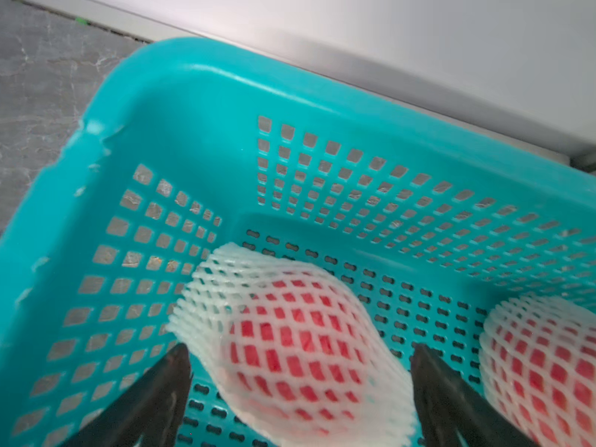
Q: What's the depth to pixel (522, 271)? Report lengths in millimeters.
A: 151 mm
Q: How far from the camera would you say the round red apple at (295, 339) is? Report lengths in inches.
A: 4.2 in
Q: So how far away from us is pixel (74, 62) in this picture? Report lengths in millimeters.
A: 197 mm
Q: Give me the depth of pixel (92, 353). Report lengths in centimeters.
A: 10.2 cm
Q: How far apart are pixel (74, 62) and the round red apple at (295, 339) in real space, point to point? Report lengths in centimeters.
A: 26.0 cm
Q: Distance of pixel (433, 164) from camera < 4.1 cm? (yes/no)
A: no
